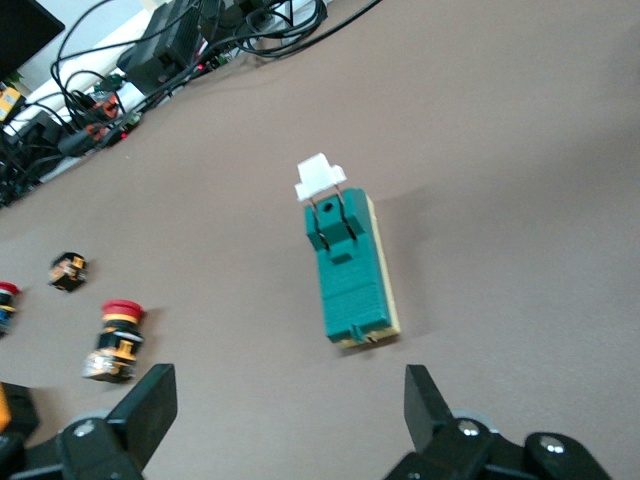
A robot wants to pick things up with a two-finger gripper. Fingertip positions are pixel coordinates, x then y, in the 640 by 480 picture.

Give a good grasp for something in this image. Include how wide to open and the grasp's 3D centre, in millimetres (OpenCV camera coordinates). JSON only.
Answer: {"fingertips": [[99, 387], [147, 303]], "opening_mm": 90, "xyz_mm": [-199, 100, 387]}

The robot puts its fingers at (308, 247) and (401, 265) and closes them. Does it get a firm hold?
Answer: Yes

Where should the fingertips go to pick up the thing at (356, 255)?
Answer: [[312, 271], [392, 242]]

